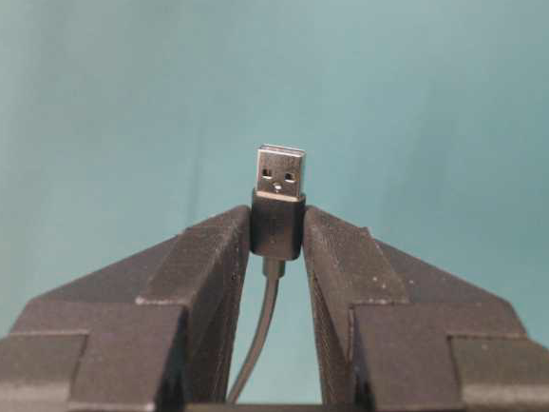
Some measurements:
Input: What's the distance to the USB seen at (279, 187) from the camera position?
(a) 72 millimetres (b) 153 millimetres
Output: (b) 153 millimetres
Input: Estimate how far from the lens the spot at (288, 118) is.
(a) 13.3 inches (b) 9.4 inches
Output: (b) 9.4 inches
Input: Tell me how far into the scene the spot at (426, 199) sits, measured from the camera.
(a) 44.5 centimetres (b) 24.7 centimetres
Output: (b) 24.7 centimetres
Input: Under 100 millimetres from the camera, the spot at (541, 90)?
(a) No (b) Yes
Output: (a) No
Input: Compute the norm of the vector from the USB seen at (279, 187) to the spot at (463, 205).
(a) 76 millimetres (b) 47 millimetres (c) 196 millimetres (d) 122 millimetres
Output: (d) 122 millimetres
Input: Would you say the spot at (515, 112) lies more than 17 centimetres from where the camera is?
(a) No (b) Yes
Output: (b) Yes
